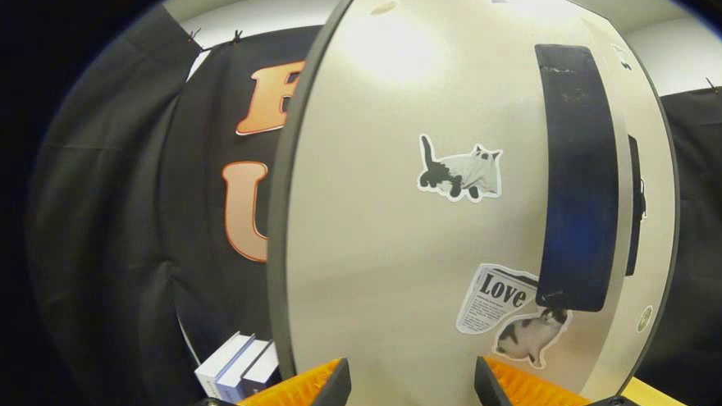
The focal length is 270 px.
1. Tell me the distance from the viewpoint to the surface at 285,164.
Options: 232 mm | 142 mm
232 mm
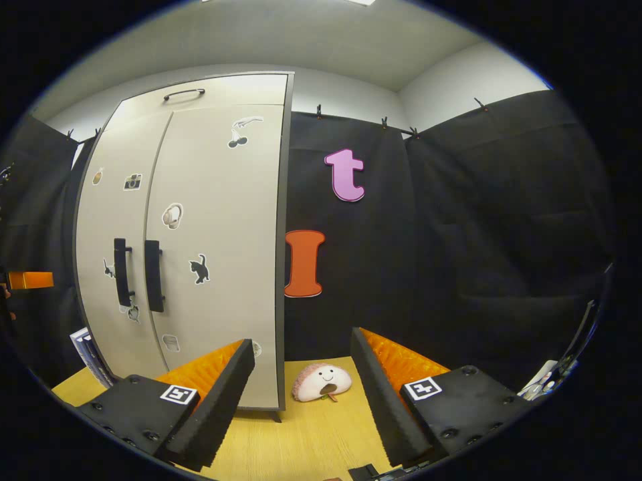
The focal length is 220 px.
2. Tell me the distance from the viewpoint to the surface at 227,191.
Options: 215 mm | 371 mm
371 mm
